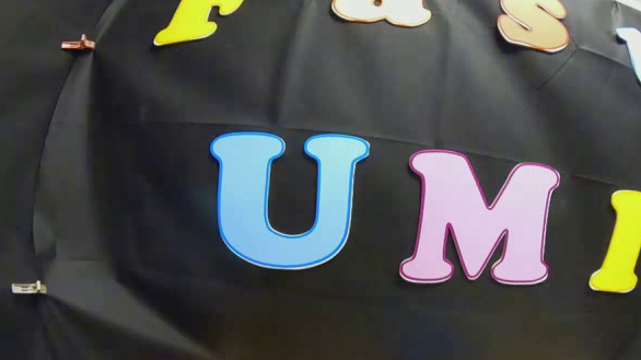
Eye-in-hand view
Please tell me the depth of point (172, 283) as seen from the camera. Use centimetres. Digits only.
73.1
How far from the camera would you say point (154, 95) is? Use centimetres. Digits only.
78.0
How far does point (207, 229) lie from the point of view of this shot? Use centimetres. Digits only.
73.1
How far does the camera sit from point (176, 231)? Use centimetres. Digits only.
73.8
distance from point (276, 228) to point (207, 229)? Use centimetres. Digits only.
15.6
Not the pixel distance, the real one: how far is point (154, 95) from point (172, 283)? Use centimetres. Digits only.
50.2
